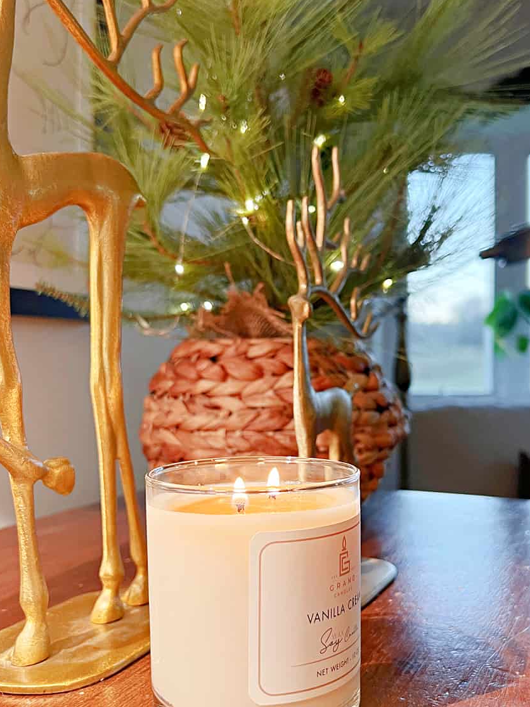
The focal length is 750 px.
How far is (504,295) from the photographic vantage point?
4.91ft

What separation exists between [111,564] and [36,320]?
388 mm

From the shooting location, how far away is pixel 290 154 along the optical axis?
598mm

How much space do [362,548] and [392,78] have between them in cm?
40

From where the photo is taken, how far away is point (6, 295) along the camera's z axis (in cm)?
32

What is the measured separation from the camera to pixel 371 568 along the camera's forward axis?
483 mm

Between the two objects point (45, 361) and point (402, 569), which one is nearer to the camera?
point (402, 569)

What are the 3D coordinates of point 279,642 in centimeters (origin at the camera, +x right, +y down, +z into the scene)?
(1, 10, 27)

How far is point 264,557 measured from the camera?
0.87 feet

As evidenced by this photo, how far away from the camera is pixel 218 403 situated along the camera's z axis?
54 centimetres

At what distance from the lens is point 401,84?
0.66 m

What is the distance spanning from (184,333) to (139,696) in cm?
60

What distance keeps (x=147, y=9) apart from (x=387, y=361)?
1.31 metres

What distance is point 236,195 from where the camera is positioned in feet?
1.85

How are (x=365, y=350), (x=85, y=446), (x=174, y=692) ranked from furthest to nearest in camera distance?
1. (x=85, y=446)
2. (x=365, y=350)
3. (x=174, y=692)

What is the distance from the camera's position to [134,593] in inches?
16.3

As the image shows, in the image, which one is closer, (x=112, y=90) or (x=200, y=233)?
(x=112, y=90)

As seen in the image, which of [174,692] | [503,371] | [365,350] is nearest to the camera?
[174,692]

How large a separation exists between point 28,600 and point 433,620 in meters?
0.21

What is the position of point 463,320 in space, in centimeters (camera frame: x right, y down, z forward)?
(41, -7, 152)

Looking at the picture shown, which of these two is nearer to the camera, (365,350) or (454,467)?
(365,350)

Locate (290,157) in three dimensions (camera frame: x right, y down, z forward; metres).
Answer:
(0.02, -0.15, 0.59)

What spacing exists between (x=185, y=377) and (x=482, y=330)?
1.07 metres
